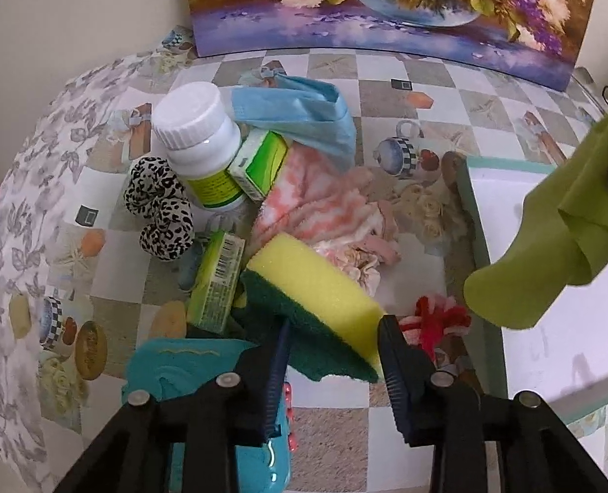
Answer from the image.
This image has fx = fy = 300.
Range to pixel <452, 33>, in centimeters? Around 29.8 centimeters.
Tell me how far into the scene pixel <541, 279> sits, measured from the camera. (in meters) Around 0.099 meters.
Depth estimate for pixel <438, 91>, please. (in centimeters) Around 30.0 centimeters.
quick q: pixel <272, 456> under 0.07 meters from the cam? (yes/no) No.
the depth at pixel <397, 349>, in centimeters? Around 9.1 centimeters.
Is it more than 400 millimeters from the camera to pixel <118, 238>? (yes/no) No.
